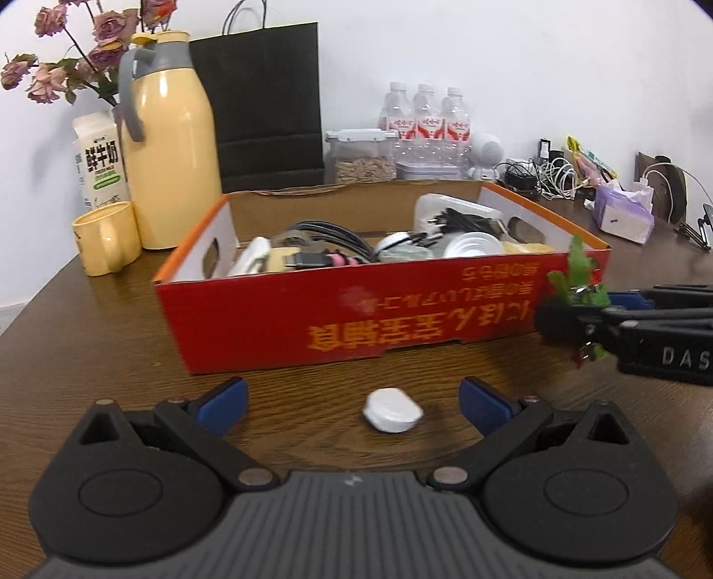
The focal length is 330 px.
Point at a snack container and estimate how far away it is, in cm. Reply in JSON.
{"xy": [361, 156], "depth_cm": 51.9}
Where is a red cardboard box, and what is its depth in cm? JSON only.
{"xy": [357, 321], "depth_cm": 19.4}
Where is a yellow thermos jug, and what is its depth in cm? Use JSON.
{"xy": [172, 147], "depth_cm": 34.6}
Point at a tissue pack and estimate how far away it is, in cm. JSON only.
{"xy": [624, 209], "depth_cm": 41.6}
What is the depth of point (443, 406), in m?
0.179
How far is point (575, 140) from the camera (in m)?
0.664
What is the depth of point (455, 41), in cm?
53.5
